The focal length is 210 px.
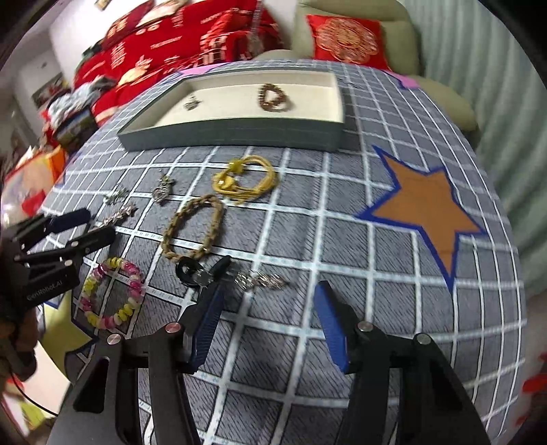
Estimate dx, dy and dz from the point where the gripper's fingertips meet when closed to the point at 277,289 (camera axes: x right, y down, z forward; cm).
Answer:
(0.5, -0.2, 0.1)

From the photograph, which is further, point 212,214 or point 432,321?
point 212,214

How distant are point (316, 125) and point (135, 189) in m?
0.198

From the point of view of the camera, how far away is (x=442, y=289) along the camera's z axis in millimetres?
114

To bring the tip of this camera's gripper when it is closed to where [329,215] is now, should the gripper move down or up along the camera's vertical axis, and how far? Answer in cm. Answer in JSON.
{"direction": "up", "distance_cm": 5.0}

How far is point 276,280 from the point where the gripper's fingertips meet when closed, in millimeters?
9

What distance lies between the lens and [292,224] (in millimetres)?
153

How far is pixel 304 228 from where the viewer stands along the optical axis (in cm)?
15.1

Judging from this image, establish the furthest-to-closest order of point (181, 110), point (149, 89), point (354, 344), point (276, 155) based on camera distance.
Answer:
point (149, 89) → point (181, 110) → point (276, 155) → point (354, 344)

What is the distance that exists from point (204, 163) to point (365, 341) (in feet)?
0.666

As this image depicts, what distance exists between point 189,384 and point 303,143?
0.725ft

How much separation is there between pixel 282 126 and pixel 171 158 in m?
0.130

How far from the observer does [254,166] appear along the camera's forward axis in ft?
0.621

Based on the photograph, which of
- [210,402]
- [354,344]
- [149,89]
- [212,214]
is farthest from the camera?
[149,89]

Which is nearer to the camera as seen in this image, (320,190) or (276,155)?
(320,190)

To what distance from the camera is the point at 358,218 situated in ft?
0.496

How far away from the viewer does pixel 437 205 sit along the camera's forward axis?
15.2cm

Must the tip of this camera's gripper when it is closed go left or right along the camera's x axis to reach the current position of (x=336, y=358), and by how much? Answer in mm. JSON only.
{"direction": "right", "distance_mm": 24}

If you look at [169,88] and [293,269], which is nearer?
[293,269]

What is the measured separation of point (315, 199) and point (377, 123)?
0.567ft

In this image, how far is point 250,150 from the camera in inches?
8.01

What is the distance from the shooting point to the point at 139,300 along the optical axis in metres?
0.131

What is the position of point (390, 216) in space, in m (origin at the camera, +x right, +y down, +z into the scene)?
(0.100, -0.014, 0.150)

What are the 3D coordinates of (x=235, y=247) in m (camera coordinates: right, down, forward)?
(-0.023, 0.010, 0.148)

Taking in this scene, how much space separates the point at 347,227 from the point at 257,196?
7.5 centimetres

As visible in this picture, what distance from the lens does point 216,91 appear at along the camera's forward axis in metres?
0.310

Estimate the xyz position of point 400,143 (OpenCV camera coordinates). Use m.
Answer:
(0.160, -0.109, 0.201)
